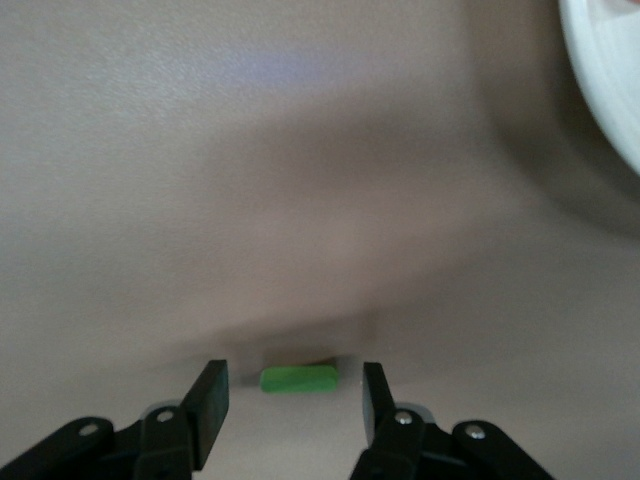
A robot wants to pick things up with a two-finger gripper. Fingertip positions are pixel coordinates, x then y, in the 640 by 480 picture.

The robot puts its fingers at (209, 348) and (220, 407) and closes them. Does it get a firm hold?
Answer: No

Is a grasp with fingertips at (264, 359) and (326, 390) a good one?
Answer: No

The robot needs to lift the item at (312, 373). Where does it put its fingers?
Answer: [[297, 346], [300, 402]]

